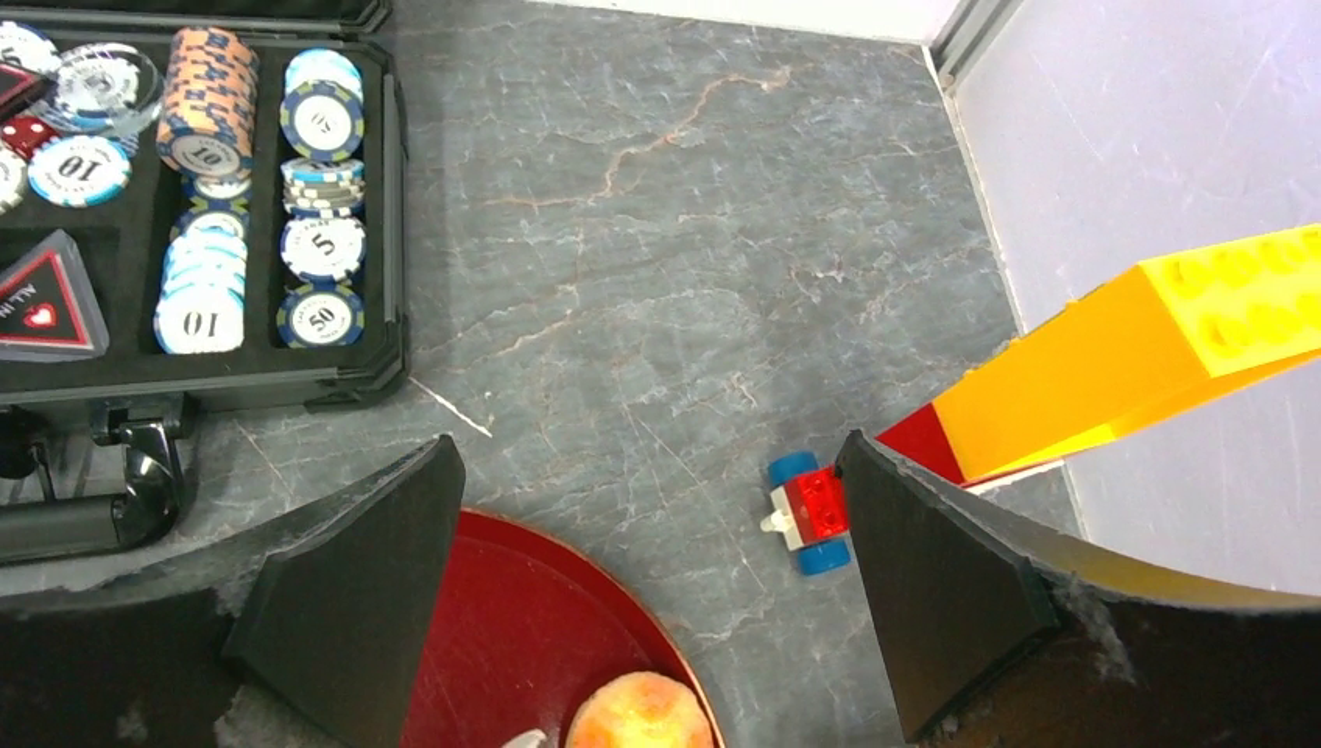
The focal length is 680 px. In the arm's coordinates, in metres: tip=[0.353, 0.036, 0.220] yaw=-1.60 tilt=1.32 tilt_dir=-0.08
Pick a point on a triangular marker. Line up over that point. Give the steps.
Triangular marker: pixel (52, 323)
Going straight down, the gripper lands at: (581, 578)
Error right in the picture ≈ -0.239 m
Error up in the picture ≈ 0.096 m
Picture right, in the arm's axes = (cos(yaw), sin(yaw)) = (cos(-1.60), sin(-1.60)) = (-0.029, -1.000)
Picture up, in the arm's axes = (-sin(yaw), cos(yaw)) = (1.000, -0.029)
Move = error right · picture right + error up · picture up = -0.239 · (-0.029, -1.000) + 0.096 · (1.000, -0.029) = (0.103, 0.236) m
Goal = tip + move = (0.353, 0.036) + (0.103, 0.236) = (0.456, 0.272) m
Distance to move = √(0.103² + 0.236²) = 0.257 m
Already lined up (within 0.02 m)? 0.257 ≥ 0.02, so no
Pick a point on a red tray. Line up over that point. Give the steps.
Red tray: pixel (542, 630)
Going straight down, the gripper lands at: (581, 578)
Error right in the picture ≈ -0.017 m
Error up in the picture ≈ -0.023 m
Picture right, in the arm's axes = (cos(yaw), sin(yaw)) = (cos(-1.60), sin(-1.60)) = (-0.029, -1.000)
Picture up, in the arm's axes = (-sin(yaw), cos(yaw)) = (1.000, -0.029)
Move = error right · picture right + error up · picture up = -0.017 · (-0.029, -1.000) + (-0.023) · (1.000, -0.029) = (-0.023, 0.018) m
Goal = tip + move = (0.353, 0.036) + (-0.023, 0.018) = (0.330, 0.054) m
Distance to move = √((-0.023)² + 0.018²) = 0.029 m
Already lined up (within 0.02 m)? 0.029 ≥ 0.02, so no
